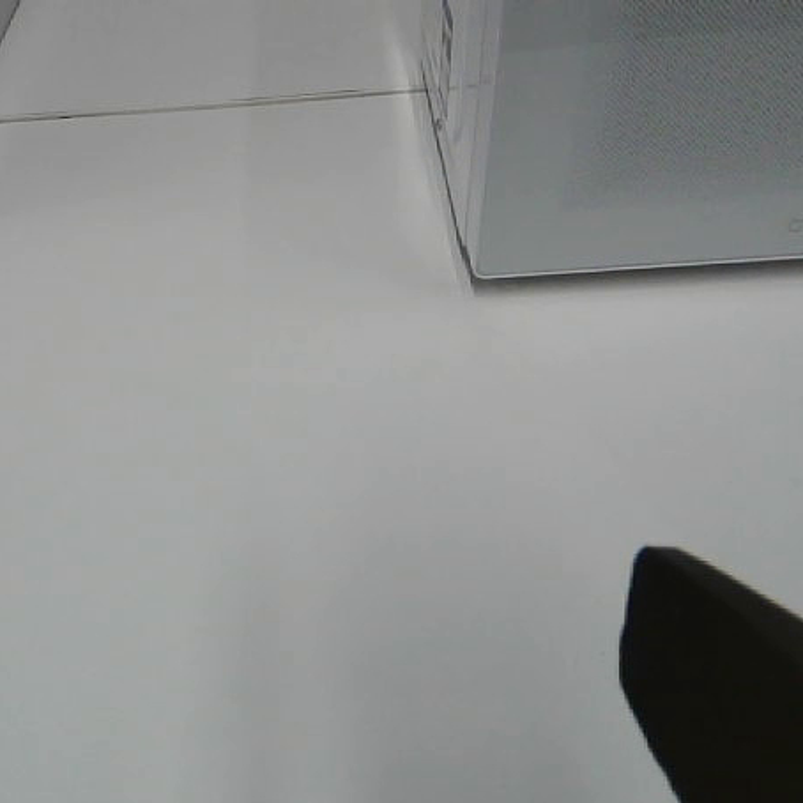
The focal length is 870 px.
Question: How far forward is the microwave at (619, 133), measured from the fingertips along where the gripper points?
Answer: Approx. 36.3 cm.

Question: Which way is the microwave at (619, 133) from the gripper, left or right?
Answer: I'd say right.

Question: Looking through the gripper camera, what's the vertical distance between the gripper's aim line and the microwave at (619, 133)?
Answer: It's 3.4 cm up.

